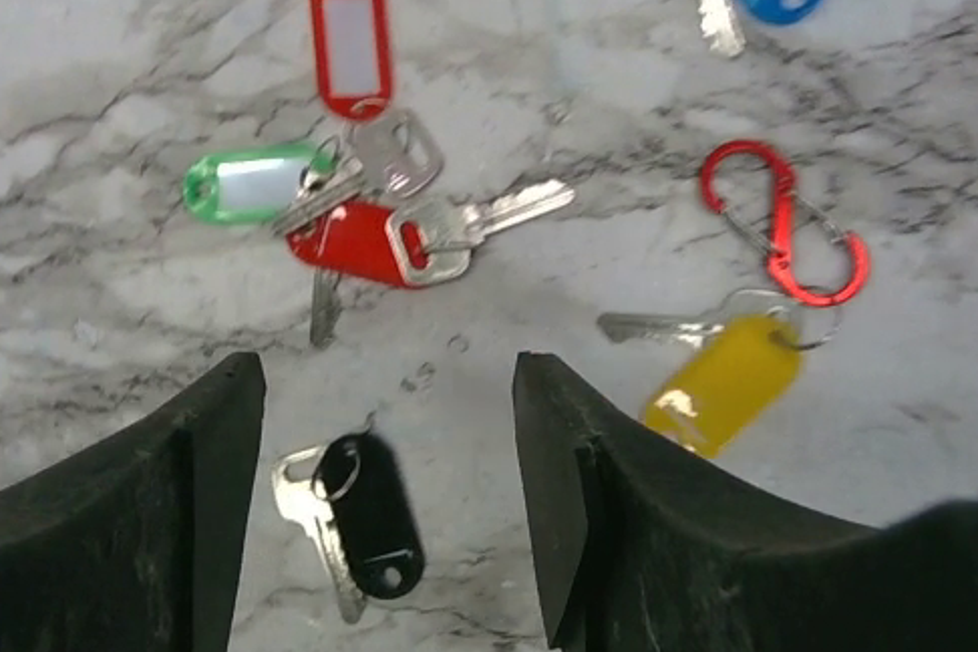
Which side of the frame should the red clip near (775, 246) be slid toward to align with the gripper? Left.
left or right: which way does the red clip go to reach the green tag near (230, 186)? Left.
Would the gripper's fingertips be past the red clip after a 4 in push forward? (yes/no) Yes.
